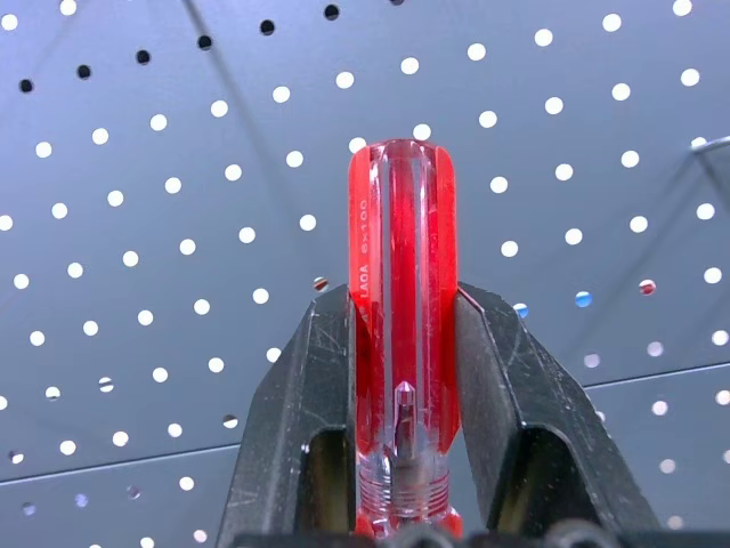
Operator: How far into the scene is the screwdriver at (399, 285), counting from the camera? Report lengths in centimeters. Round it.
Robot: about 9 cm
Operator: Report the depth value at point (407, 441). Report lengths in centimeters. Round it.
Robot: about 9 cm
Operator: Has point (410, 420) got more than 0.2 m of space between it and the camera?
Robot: no
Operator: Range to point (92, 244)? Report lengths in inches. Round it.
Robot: about 7 in
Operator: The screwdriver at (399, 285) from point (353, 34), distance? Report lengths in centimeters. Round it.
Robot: about 12 cm
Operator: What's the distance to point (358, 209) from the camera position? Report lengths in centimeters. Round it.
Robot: about 10 cm
